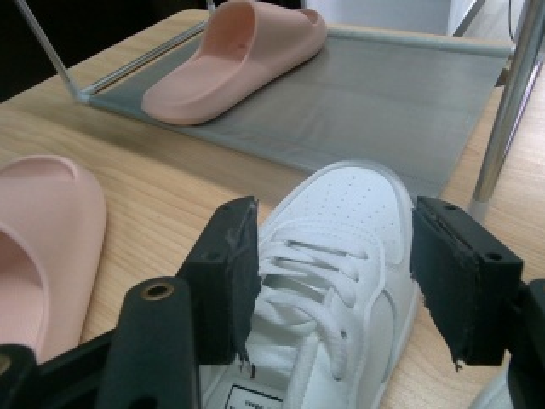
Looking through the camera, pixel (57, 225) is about 26.1 cm away.
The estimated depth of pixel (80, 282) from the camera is 25.9 cm.
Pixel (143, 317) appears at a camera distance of 6.3 cm.
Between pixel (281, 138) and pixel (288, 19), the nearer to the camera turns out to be pixel (281, 138).
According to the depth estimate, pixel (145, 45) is 58.2 cm from the camera.
